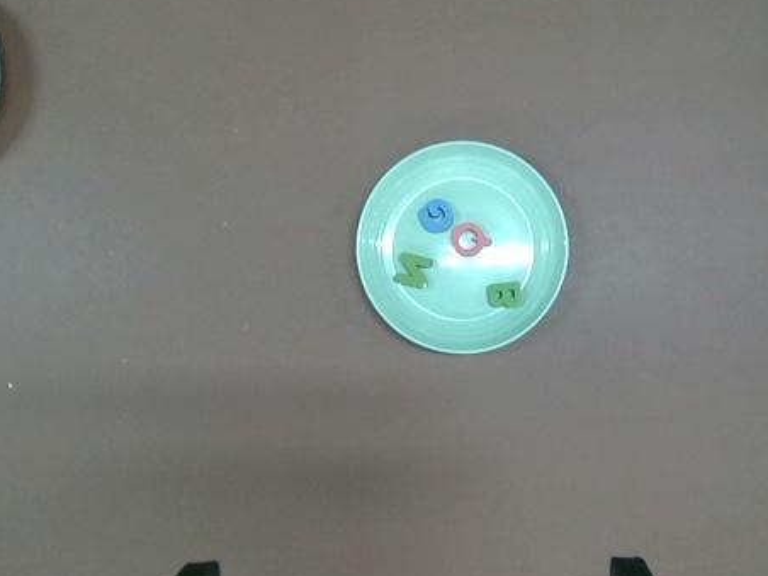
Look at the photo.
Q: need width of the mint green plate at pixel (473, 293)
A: 19.8 cm
